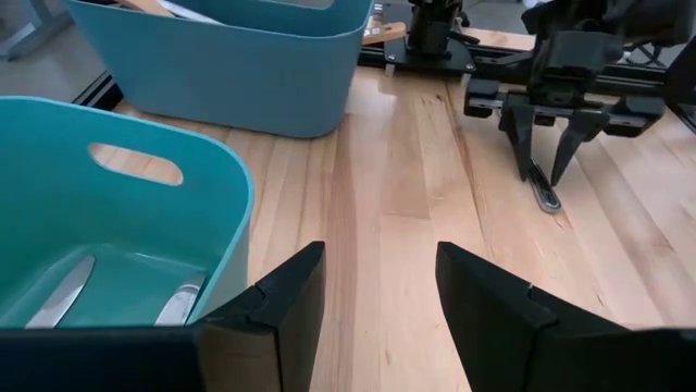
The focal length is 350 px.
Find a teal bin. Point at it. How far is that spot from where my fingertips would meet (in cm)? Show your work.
Where the fingertips would meet: pixel (383, 261), depth ~ 11.0 cm
Teal bin: pixel (255, 74), depth ~ 30.9 cm
Ahead = object depth - fingertip depth = 30.9 - 11.0 = 19.9 cm
Right of the fingertips ~ -9.4 cm
Down from the fingertips ~ -12.9 cm
Total distance = sqrt(ahead**2 + right**2 + down**2) = sqrt(19.9**2 + (-9.4)**2 + (-12.9)**2) = 25.5 cm
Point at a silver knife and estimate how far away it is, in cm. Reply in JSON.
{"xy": [59, 303], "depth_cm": 22.9}
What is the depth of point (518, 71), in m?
0.487
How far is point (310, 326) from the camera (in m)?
0.086
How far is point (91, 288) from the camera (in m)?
0.239
